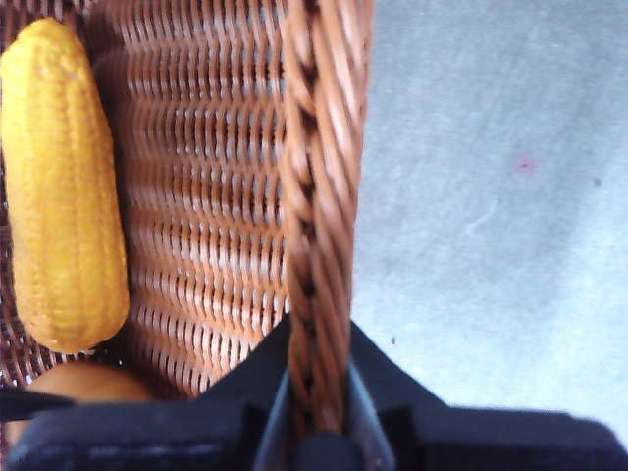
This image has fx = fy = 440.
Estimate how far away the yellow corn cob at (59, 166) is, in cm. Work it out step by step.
Real size: about 14.0 cm
Opposite edges: (47, 19), (76, 350)
Size in the image = sqrt((76 - 47)^2 + (350 - 19)^2) = 332 px
Distance = focal length * real size / size in the image = 440 * 14.0 / 332 = 18.6 cm
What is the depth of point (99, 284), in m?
0.193
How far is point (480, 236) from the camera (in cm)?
26.4
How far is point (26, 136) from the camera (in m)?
0.177
